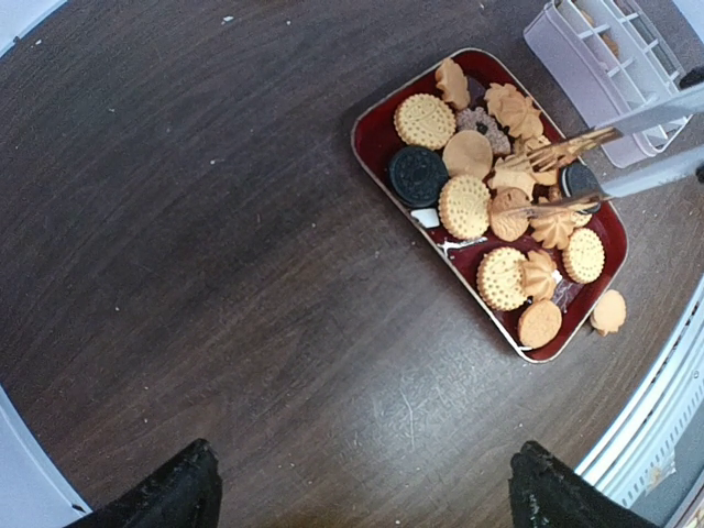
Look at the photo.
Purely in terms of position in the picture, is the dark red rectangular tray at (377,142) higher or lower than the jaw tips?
higher
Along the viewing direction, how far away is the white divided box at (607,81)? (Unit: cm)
25.7 centimetres
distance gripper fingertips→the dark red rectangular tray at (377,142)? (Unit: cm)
23.3 centimetres
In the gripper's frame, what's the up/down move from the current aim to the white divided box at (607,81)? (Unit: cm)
14.3 centimetres up
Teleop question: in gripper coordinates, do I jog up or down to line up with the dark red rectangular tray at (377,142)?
up
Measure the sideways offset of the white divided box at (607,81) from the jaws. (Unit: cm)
22.3 centimetres to the right
